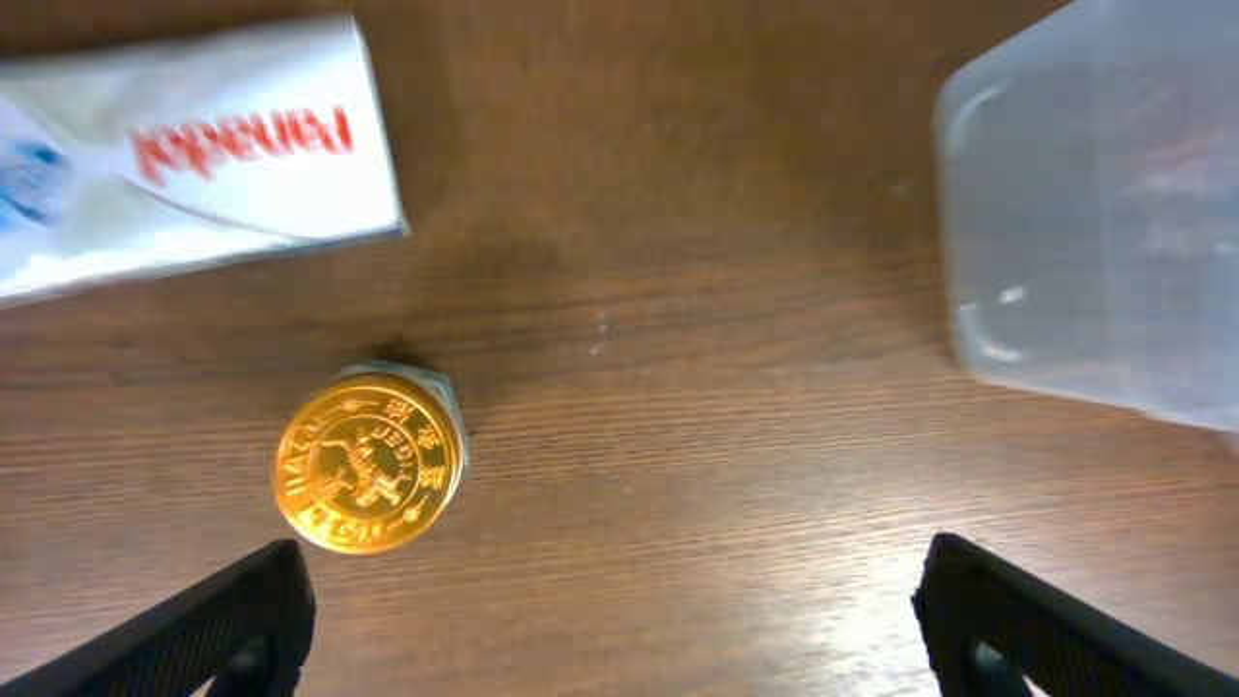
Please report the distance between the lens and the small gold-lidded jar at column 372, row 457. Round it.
5 in
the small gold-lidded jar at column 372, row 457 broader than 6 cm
No
